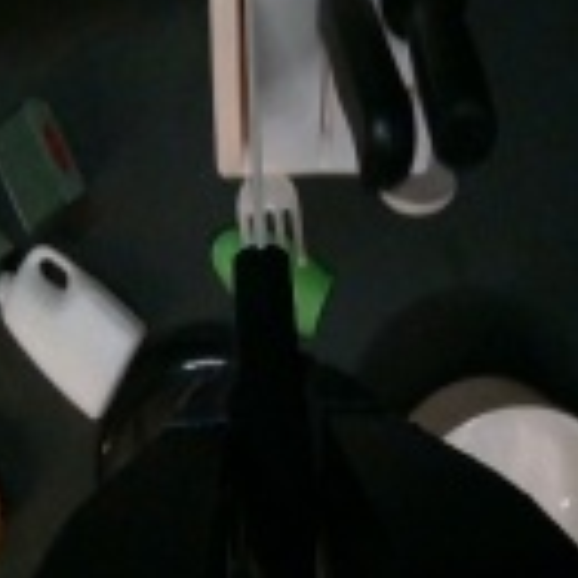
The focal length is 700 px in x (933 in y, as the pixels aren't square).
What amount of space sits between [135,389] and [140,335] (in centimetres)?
2.5

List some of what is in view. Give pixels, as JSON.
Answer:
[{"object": "white knife holder", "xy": [291, 11]}, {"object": "cleaver", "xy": [255, 122]}]

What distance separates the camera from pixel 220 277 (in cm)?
33.6

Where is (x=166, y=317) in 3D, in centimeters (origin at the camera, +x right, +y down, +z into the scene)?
(-6.0, 1.1, 33.7)

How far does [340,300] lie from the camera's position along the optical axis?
34.0cm

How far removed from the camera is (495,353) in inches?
13.63

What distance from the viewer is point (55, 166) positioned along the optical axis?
292 mm

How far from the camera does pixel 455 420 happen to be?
305 millimetres

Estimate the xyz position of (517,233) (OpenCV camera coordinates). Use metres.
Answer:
(0.107, -0.019, 0.339)

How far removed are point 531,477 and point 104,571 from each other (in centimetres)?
31.2

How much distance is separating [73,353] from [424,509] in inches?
10.04

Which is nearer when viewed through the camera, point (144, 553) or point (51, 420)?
point (144, 553)

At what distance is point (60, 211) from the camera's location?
0.983 feet

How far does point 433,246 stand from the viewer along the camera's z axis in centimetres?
33.8

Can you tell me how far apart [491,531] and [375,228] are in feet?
0.84

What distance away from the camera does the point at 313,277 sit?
332 millimetres

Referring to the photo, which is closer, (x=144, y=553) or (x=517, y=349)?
(x=144, y=553)
